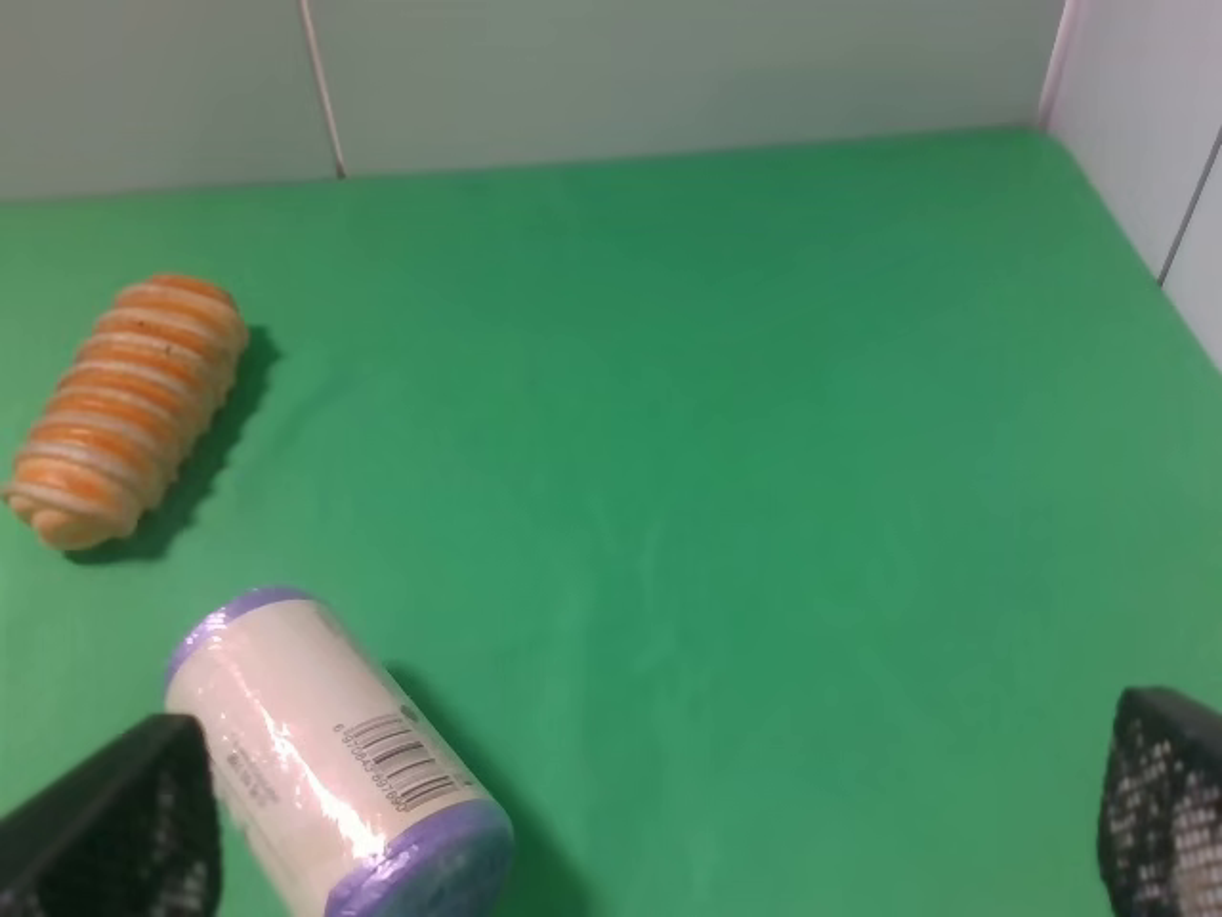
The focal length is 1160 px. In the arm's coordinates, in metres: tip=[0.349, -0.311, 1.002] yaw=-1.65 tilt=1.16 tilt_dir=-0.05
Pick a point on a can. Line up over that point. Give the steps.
Can: pixel (331, 772)
Spot straight below the gripper: below the picture
Gap right in the picture ≈ -0.089 m
Gap up in the picture ≈ 0.106 m
Picture right, in the arm's axes = (cos(yaw), sin(yaw)) = (cos(-1.65), sin(-1.65)) = (-0.079, -0.997)
Picture up, in the arm's axes = (-sin(yaw), cos(yaw)) = (0.997, -0.079)
Move = gap right × picture right + gap up × picture up = -0.089 × (-0.079, -0.997) + 0.106 × (0.997, -0.079) = (0.113, 0.080) m
New position = tip + move = (0.349, -0.311) + (0.113, 0.080) = (0.462, -0.231) m
Length of the move = √(0.113² + 0.080²) = 0.138 m
Lined up before the move (within 0.02 m)? 0.138 ≥ 0.02, so no
